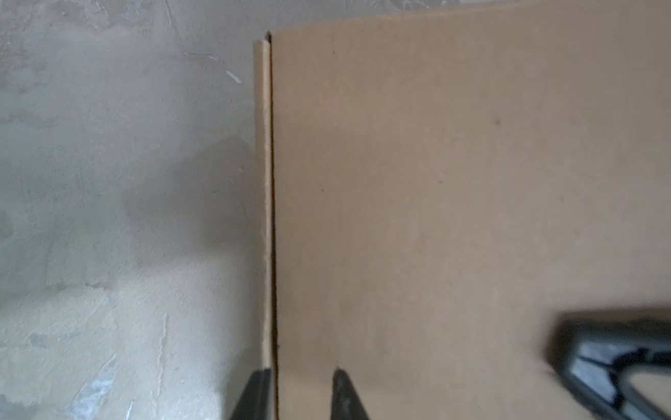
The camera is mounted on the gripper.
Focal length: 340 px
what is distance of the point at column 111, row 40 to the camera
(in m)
approximately 0.153 meters
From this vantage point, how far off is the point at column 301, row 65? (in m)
approximately 0.111 meters
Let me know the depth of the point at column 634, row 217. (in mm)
approximately 102 millimeters
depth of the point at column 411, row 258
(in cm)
approximately 11.3 centimeters
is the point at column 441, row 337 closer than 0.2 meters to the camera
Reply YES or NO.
YES
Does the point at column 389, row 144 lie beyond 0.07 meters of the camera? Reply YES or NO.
YES
